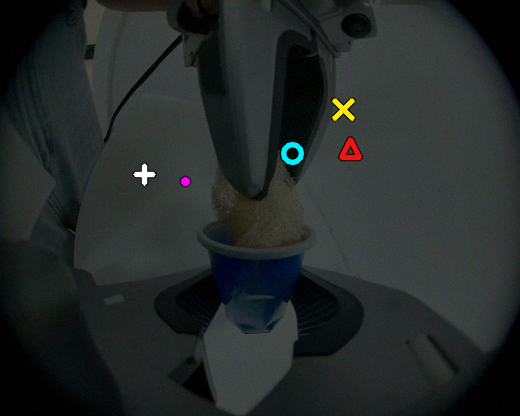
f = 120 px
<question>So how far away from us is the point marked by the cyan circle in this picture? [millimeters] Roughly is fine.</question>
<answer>75</answer>
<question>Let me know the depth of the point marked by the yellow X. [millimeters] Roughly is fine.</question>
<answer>334</answer>
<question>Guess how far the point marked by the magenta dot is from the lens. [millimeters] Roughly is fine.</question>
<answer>205</answer>
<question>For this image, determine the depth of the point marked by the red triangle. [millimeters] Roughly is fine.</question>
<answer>343</answer>
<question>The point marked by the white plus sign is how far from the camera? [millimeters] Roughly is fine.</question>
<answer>167</answer>
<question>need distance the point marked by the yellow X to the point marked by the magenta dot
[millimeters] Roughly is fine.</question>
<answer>563</answer>
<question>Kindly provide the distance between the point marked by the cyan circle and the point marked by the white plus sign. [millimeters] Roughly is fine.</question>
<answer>239</answer>
